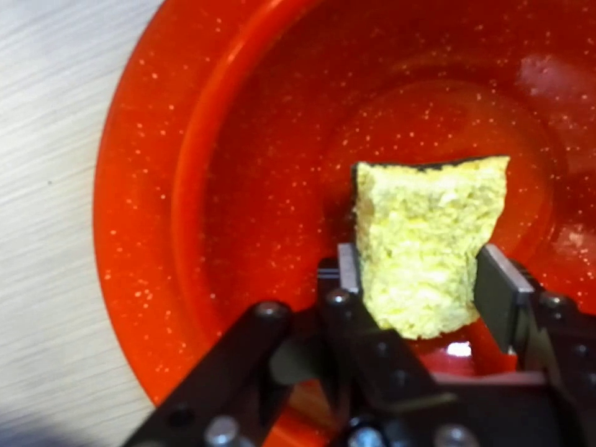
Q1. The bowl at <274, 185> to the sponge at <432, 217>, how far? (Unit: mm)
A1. about 59 mm

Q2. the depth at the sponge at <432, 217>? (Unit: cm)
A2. about 15.0 cm

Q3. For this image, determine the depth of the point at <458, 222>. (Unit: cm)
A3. about 15.2 cm

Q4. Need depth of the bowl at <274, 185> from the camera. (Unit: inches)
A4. about 6.7 in

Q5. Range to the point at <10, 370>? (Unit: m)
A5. about 0.218 m

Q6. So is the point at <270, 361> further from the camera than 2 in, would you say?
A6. yes

